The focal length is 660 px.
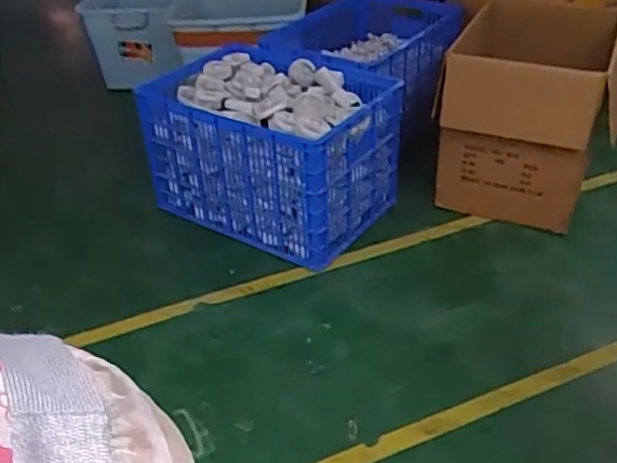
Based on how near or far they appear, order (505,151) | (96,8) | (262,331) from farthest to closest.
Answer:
1. (96,8)
2. (505,151)
3. (262,331)

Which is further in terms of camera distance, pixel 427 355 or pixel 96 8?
pixel 96 8

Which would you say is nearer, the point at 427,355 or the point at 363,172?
the point at 427,355

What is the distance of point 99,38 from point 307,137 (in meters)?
1.544

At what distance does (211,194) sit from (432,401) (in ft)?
2.828

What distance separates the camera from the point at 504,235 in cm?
191.9

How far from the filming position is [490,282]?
1.753 m

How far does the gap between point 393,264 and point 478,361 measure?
408 mm

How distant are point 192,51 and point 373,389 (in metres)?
1.423

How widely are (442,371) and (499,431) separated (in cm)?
20.3

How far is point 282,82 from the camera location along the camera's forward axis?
6.247 feet

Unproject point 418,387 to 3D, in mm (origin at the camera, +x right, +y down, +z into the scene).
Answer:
(251, 355, 1497)

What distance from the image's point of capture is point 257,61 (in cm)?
202.5

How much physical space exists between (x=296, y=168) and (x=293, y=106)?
0.621 feet

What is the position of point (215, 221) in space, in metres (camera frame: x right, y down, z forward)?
(-0.276, -0.031, 1.956)

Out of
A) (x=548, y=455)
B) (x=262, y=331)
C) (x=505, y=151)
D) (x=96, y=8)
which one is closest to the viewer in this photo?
(x=548, y=455)

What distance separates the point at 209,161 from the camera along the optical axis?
1834mm

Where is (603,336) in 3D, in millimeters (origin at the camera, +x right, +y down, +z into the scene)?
(706, 252, 1575)

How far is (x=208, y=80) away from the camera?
74.28 inches

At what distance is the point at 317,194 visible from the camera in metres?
1.670

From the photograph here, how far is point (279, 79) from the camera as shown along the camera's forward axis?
1903mm

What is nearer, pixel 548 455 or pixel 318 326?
pixel 548 455

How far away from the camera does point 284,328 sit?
163.0 cm
